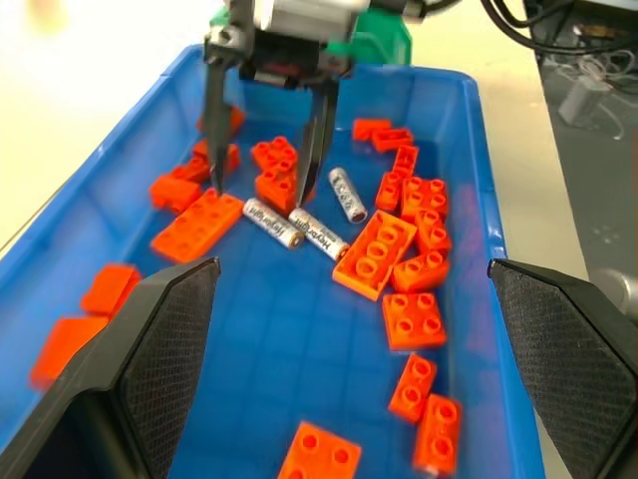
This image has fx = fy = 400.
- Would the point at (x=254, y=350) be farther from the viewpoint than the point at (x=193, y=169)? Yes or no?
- No
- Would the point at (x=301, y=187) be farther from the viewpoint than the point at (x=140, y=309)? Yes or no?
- Yes
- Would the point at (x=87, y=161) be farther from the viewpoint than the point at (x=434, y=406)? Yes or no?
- Yes
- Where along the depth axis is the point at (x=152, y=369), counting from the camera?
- 63 millimetres
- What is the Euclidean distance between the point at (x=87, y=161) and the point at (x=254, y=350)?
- 139 millimetres
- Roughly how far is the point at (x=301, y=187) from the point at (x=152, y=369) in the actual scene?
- 190 millimetres
